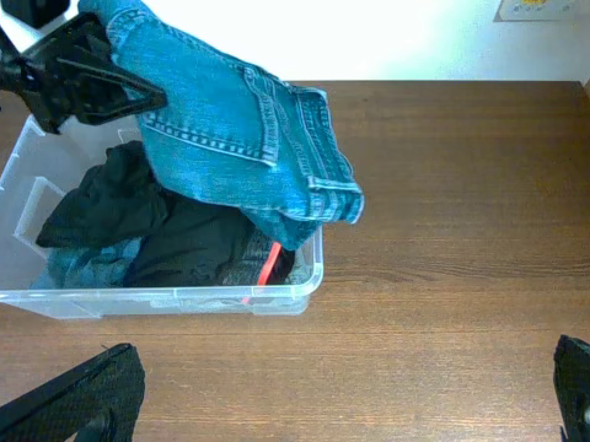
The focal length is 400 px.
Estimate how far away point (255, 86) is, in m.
0.378
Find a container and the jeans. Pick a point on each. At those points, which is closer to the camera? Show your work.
Container: at (49, 161), depth: about 54.3 cm
Jeans: at (241, 147), depth: about 35.0 cm
Compare the depths: 35.0 < 54.3
Answer: jeans
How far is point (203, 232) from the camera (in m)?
0.473
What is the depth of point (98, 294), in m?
0.413
